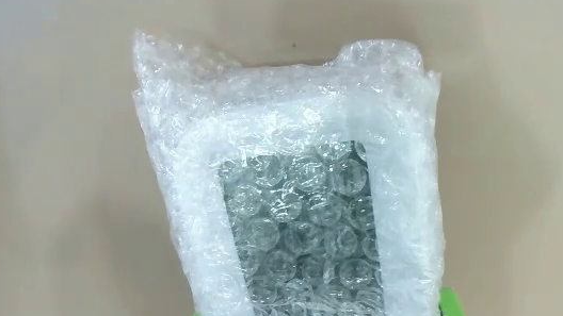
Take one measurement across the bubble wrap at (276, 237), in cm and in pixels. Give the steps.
Actual size ≈ 8.0 cm
Edge pixels: (173, 237), (443, 237)
Size in the image = 443 - 173 = 270 px
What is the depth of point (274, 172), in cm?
10.2
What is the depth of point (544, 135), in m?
0.149
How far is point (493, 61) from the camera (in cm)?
14.2
